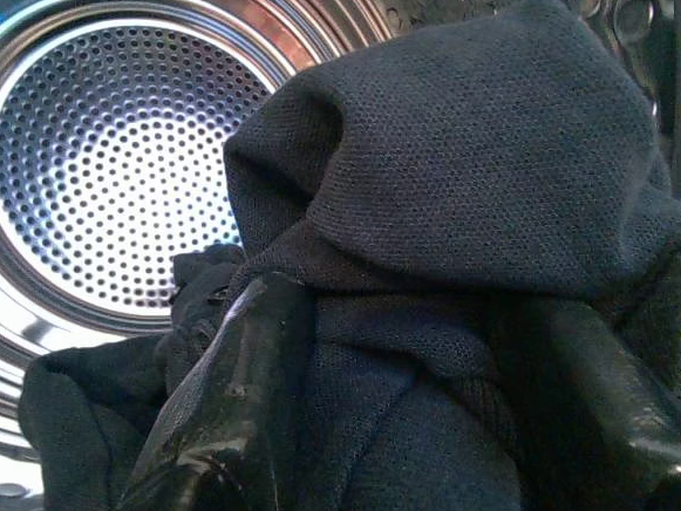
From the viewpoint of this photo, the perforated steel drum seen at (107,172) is 49.0 cm away.
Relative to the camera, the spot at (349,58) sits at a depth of 7.9 cm.
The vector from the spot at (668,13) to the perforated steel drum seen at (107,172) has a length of 48.2 cm.
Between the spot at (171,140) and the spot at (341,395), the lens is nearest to the spot at (341,395).
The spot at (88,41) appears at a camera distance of 45.8 cm.
